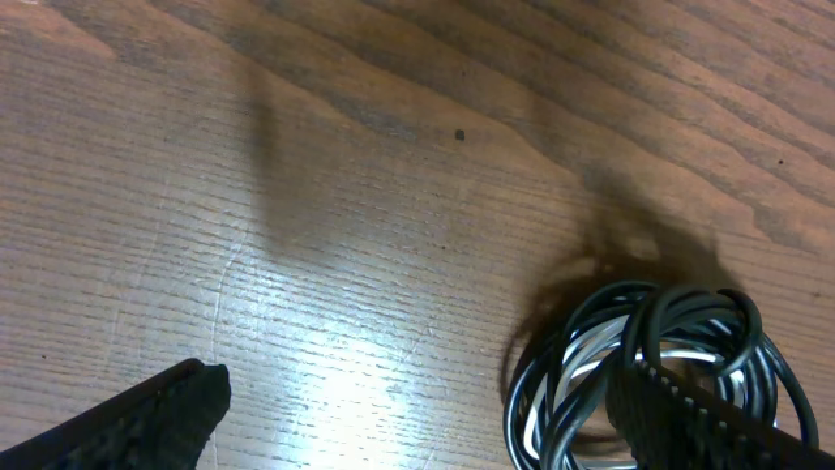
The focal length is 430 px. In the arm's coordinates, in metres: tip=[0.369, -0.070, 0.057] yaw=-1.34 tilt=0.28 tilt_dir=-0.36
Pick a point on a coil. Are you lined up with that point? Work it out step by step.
Coil: pixel (651, 334)
Going straight down, the gripper lands at: (389, 285)
Offset right in the picture ≈ 0.079 m
Offset up in the picture ≈ -0.005 m
Picture right, in the arm's axes = (cos(yaw), sin(yaw)) = (cos(-1.34), sin(-1.34)) = (0.229, -0.973)
Picture up, in the arm's axes = (-sin(yaw), cos(yaw)) = (0.973, 0.229)
Move = offset right · picture right + offset up · picture up = 0.079 · (0.229, -0.973) + (-0.005) · (0.973, 0.229) = (0.013, -0.078) m
New position = tip + move = (0.369, -0.070) + (0.013, -0.078) = (0.382, -0.148) m
Distance to move = √(0.013² + (-0.078)²) = 0.079 m
Lined up (within 0.02 m)? 0.079 ≥ 0.02, so no
